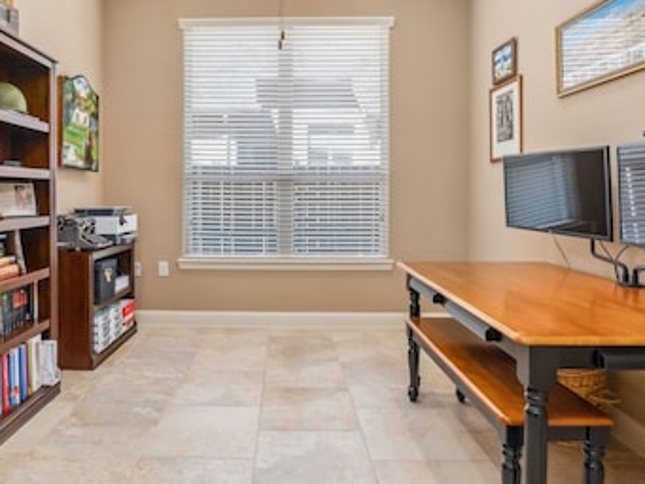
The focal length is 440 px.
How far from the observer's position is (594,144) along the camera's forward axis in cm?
227

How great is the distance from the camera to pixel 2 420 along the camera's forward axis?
1.95 metres

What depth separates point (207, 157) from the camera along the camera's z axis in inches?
142

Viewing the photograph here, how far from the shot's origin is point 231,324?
12.2 feet

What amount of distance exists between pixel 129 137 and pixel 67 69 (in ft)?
2.51

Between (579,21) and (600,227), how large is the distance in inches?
43.4

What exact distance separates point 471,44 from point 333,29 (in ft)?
3.75

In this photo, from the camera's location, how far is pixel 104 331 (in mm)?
2893

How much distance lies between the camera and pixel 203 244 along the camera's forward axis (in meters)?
3.70

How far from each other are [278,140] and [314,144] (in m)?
0.30

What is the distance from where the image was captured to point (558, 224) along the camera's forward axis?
2223mm

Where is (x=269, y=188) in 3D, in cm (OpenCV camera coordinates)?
(-48, -48, 369)

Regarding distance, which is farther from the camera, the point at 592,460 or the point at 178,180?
the point at 178,180

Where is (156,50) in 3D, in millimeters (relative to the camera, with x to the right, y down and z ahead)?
(-1424, -1634, 3453)

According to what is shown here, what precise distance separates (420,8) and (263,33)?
1.33 metres

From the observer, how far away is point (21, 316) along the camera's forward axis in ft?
7.09

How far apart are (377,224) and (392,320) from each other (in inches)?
31.8

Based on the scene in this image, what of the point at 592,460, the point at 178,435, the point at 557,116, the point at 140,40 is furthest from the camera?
the point at 140,40

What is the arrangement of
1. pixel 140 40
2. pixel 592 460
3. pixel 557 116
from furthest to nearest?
pixel 140 40, pixel 557 116, pixel 592 460

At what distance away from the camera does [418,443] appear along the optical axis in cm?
210

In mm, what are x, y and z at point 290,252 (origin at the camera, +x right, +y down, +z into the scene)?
(-302, 65, 3756)

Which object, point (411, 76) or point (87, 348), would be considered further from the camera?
point (411, 76)

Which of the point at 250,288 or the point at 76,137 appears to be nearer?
the point at 76,137
